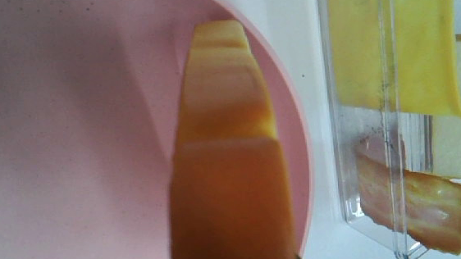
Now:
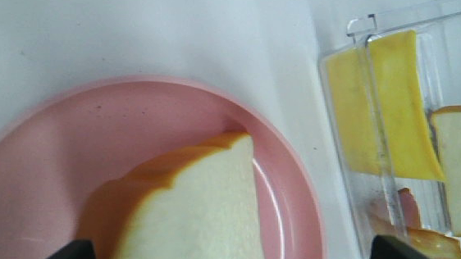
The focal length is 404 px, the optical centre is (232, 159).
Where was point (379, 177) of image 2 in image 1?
[378, 111]
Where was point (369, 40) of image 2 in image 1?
out of view
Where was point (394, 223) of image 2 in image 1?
[389, 165]
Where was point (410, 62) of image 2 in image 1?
out of view
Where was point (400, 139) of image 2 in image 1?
[414, 65]
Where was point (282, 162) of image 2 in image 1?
[270, 89]
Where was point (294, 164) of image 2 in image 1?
[285, 91]
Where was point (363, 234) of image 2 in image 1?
[346, 176]
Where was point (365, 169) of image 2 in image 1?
[361, 102]
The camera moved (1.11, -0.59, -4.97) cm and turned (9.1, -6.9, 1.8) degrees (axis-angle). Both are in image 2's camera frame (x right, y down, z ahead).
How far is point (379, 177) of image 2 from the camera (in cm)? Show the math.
Same point in image 1: (378, 111)
Lens distortion: small
Without the rotation = (378, 111) rotated by (-9.1, 6.9, -1.8) degrees = (434, 169)
Disparity in x = 434 - 379 = 55 px
Pixels from centre = 434 - 232 = 202 px
Depth = (focal length * move right - pixels from centre * move ahead) / disparity = (404 * 1.11 - 202 * (-4.97)) / 55 = (448.44 - (-1003.94)) / 55 = 1452.38 / 55 = 26.4 cm
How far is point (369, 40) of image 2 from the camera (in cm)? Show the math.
Same point in image 1: out of view, so can't triangulate
Estimated depth ~ 23.7 cm
